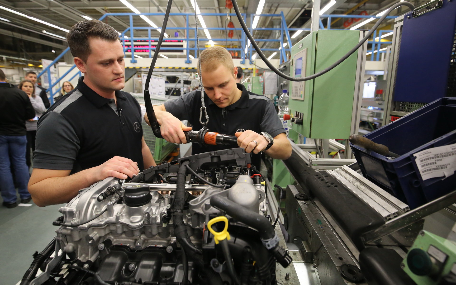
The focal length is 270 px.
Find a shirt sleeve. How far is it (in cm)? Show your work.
Position in the image: (55, 143)
Opposite edges: (54, 111), (56, 169)
Size in the image = sqrt((56 - 54)^2 + (169 - 111)^2) = 58 px
Actual size ≈ 24.7 cm
Distance = focal length * actual size / size in the image = 270 * 24.7 / 58 = 115.0 cm
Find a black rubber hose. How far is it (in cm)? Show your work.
Position in the image: (180, 211)
Opposite edges: (181, 164), (184, 250)
Size in the image = sqrt((184 - 181)^2 + (250 - 164)^2) = 86 px
Actual size ≈ 25.4 cm
Distance = focal length * actual size / size in the image = 270 * 25.4 / 86 = 79.7 cm
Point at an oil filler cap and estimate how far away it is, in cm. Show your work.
Position in the image: (136, 195)
Opposite edges: (123, 199), (150, 192)
Size in the image = sqrt((150 - 123)^2 + (199 - 192)^2) = 28 px
Actual size ≈ 8.9 cm
Distance = focal length * actual size / size in the image = 270 * 8.9 / 28 = 85.8 cm
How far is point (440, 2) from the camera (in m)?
1.245
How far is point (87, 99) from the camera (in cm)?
130.0
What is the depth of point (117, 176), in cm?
100.4
